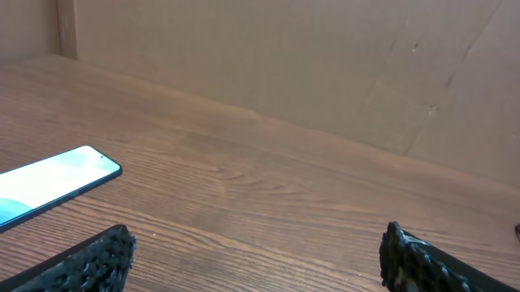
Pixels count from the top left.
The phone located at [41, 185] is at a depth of 0.286 m.
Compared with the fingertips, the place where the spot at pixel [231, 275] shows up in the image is lower.
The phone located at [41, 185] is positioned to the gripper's left.
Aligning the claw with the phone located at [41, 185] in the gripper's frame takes 0.240 m left and 0.092 m down.
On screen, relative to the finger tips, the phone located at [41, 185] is higher.
